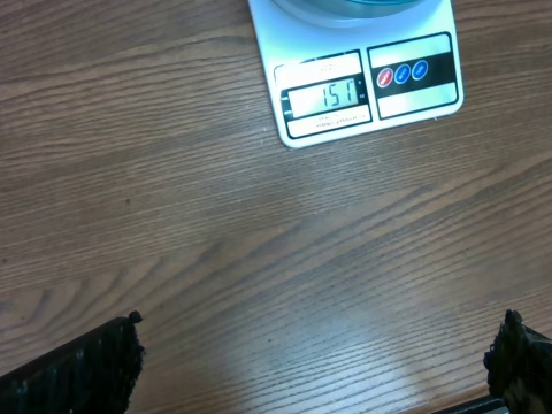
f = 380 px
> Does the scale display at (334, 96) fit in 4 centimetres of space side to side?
yep
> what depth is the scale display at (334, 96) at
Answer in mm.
292 millimetres
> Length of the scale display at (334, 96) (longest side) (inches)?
2.0 inches
